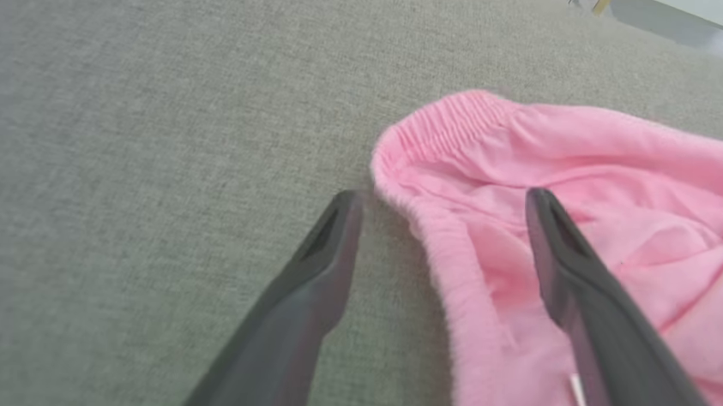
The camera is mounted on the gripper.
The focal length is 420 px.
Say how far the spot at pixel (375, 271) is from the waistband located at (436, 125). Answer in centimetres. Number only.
5.4
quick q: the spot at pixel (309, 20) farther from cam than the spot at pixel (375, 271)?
yes
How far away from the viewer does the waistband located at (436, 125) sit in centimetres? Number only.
14.2
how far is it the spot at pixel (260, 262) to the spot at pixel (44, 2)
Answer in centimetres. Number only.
14.0
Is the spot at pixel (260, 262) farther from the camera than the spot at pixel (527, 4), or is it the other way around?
spot at pixel (527, 4)
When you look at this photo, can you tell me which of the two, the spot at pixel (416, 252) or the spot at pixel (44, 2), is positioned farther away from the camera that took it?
spot at pixel (44, 2)
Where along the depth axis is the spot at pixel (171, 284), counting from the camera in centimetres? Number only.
12.7
